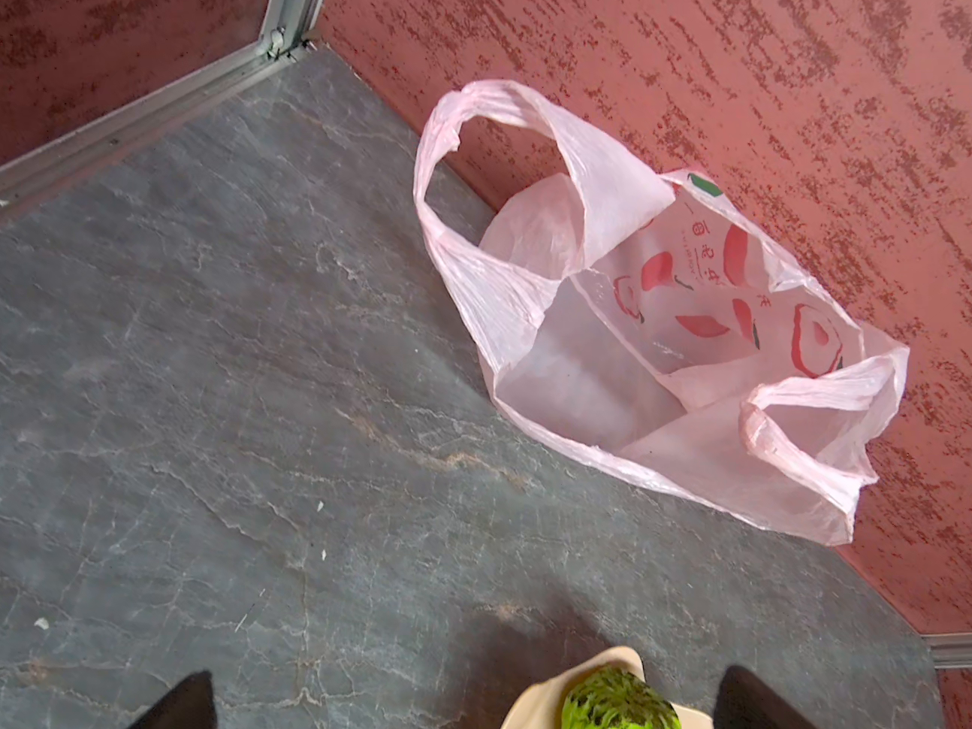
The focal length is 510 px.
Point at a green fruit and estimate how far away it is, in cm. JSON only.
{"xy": [619, 721], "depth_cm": 28.9}
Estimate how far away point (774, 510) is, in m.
0.339
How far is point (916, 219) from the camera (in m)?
0.440
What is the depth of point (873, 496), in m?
0.656
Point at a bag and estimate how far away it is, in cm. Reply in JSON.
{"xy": [674, 358], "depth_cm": 61.9}
